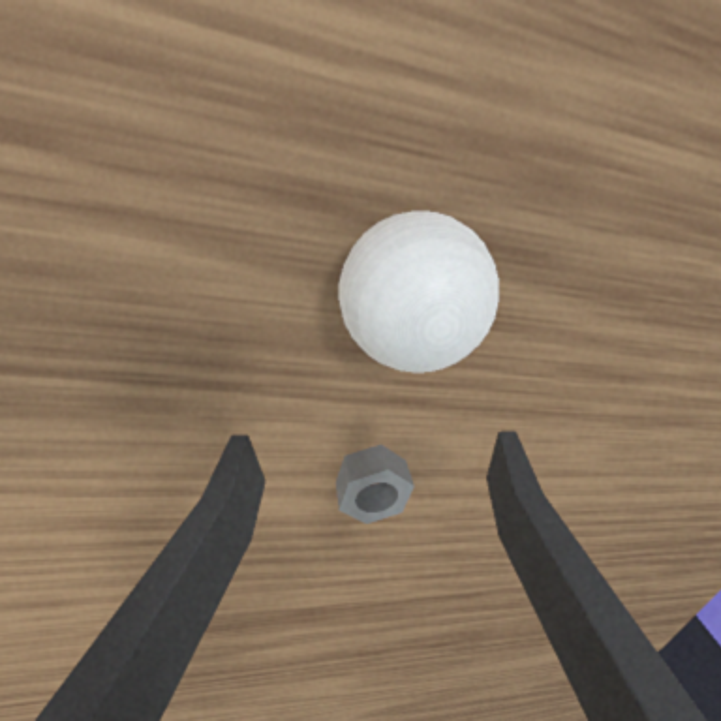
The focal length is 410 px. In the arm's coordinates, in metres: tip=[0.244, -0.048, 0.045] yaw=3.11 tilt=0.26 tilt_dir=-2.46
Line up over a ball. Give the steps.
Ball: at (419, 291)
Where the gripper would land: (337, 311)
Gap right in the image ≈ 0.023 m
Gap up in the image ≈ 0.031 m
Image right, in the arm's axes = (cos(yaw), sin(yaw)) = (cos(3.11), sin(3.11)) = (-1.000, 0.032)
Image up, in the arm's axes = (-sin(yaw), cos(yaw)) = (-0.032, -1.000)
Move = gap right × image right + gap up × image up = 0.023 × (-1.000, 0.032) + 0.031 × (-0.032, -1.000) = (-0.024, -0.030) m
New position = tip + move = (0.244, -0.048) + (-0.024, -0.030) = (0.220, -0.078) m
Length of the move = √((-0.024)² + (-0.030)²) = 0.038 m
Lined up to begin with (within 0.02 m)? 0.038 ≥ 0.02, so no
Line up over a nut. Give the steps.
Nut: at (378, 494)
Where the gripper would land: (337, 311)
Gap right in the image ≈ 0.014 m
Gap up in the image ≈ -0.120 m
Image right, in the arm's axes = (cos(yaw), sin(yaw)) = (cos(3.11), sin(3.11)) = (-1.000, 0.032)
Image up, in the arm's axes = (-sin(yaw), cos(yaw)) = (-0.032, -1.000)
Move = gap right × image right + gap up × image up = 0.014 × (-1.000, 0.032) + (-0.120) × (-0.032, -1.000) = (-0.010, 0.120) m
New position = tip + move = (0.244, -0.048) + (-0.010, 0.120) = (0.234, 0.072) m
Length of the move = √((-0.010)² + 0.120²) = 0.120 m
Lined up to begin with (within 0.02 m)? 0.120 ≥ 0.02, so no
